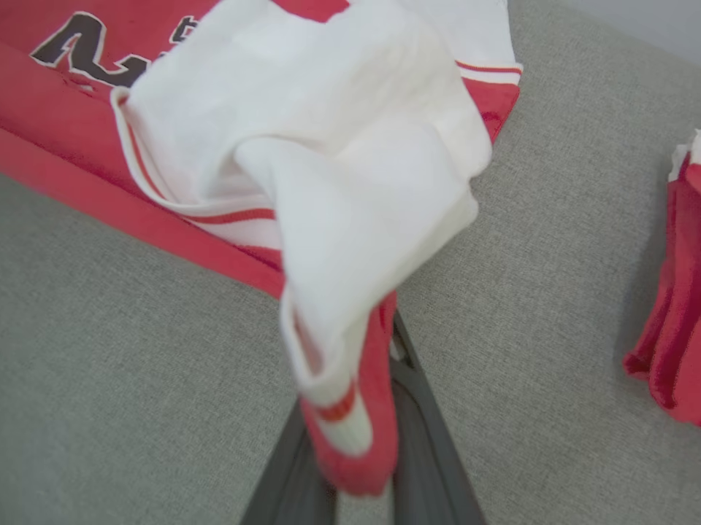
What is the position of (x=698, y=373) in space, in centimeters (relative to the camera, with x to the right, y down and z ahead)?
(13.7, 4.4, 13.0)

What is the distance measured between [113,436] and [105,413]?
0.039 ft

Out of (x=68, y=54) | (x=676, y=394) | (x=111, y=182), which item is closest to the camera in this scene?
(x=676, y=394)

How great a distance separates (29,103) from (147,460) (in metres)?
0.203

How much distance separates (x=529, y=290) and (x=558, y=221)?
0.141 feet

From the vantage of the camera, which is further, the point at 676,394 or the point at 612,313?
the point at 612,313

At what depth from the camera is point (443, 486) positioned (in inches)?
2.10

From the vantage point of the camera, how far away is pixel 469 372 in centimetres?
17.0

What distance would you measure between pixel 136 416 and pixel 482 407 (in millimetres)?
166

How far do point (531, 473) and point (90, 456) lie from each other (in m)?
0.210

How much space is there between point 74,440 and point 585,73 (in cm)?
35.3

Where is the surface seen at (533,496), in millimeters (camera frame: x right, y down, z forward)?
(85, 109, 160)

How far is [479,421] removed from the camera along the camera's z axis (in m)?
0.166

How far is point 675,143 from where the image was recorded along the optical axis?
0.201m

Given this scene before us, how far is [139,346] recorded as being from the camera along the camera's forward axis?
0.182 m

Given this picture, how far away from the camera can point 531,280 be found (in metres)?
0.178

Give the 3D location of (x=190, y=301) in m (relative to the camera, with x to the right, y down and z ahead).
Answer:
(-0.080, 0.020, 0.184)

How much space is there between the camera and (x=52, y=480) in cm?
17.1

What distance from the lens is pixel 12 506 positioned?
0.552 ft

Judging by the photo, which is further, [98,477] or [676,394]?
[98,477]

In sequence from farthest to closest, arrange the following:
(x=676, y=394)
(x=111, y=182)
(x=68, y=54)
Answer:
(x=68, y=54), (x=111, y=182), (x=676, y=394)

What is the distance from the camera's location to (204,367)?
178 millimetres

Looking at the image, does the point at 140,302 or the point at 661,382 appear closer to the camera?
the point at 661,382
